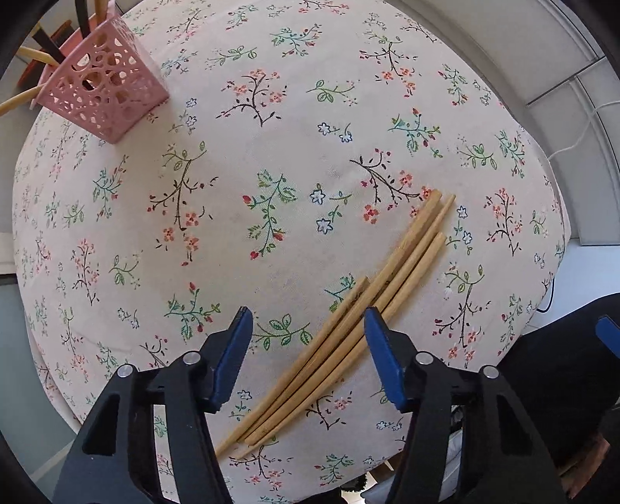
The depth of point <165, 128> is 0.139 metres.
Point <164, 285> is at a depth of 0.141 metres.
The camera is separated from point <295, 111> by 0.142 metres.
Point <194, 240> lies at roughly 0.141 metres from the camera.
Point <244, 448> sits 0.143 metres from the camera.
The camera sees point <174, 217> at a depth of 0.140 metres.
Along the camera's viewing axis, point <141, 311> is 0.140 metres out.
